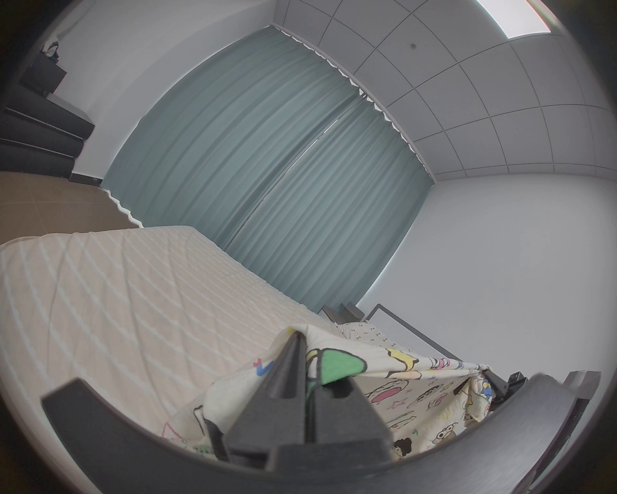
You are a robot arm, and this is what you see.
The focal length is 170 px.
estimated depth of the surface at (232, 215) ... 1.48 m
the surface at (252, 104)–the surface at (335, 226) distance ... 1.59 m
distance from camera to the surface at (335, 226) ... 1.80 m
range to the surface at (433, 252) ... 1.57 m
